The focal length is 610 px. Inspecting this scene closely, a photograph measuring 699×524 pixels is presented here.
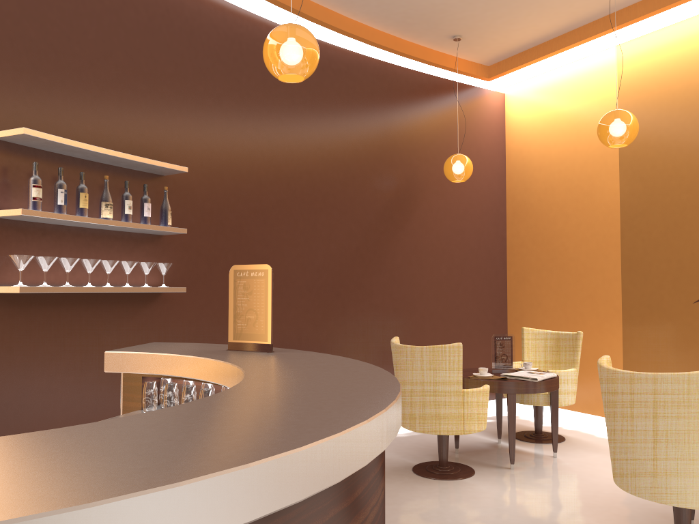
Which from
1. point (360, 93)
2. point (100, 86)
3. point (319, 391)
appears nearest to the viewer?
point (319, 391)

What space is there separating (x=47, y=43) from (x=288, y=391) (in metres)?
3.11

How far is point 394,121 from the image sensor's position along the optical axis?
253 inches

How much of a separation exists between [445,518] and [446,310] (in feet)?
10.8

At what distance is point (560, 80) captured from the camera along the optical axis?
672 cm

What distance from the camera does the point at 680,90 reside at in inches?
219

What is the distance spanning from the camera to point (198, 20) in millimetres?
4816

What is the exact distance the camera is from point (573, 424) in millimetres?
6266

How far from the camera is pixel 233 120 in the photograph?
507cm

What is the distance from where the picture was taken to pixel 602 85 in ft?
20.6

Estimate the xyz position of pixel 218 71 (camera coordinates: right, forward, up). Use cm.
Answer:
(-107, 497, 157)

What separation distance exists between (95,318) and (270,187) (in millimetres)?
1964

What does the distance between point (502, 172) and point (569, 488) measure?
411 cm

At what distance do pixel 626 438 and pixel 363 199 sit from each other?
11.9 feet

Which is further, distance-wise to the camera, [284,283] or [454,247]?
[454,247]

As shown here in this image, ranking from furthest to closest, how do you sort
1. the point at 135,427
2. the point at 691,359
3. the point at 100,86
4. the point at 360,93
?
the point at 360,93 → the point at 691,359 → the point at 100,86 → the point at 135,427

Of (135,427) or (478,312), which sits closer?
(135,427)

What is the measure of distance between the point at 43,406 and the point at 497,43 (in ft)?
17.8

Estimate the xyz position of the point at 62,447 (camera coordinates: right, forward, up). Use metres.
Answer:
(-0.54, 1.13, -0.35)

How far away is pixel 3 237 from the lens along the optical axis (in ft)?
11.3

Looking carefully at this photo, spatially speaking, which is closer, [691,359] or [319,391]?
[319,391]

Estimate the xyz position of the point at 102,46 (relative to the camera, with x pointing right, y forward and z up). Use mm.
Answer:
(-1666, 4088, 1454)

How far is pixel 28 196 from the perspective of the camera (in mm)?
3453
